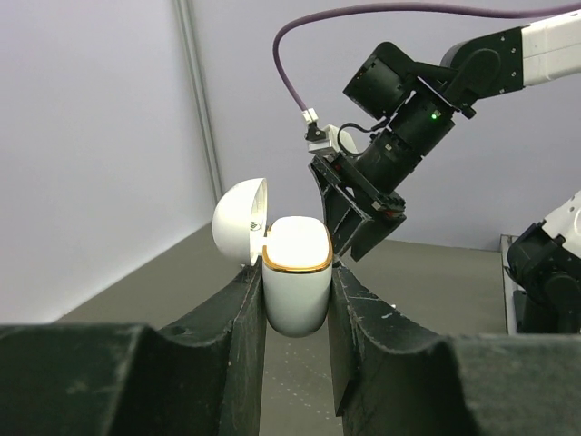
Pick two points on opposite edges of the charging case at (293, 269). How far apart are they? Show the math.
True span ≈ 5.7 cm
Opposite edges: (235, 185), (325, 315)
Apparent span = √((325 - 235)² + (315 - 185)²) = 158 px
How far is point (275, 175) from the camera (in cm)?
92.9
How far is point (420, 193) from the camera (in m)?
0.777
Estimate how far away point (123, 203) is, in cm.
76.6
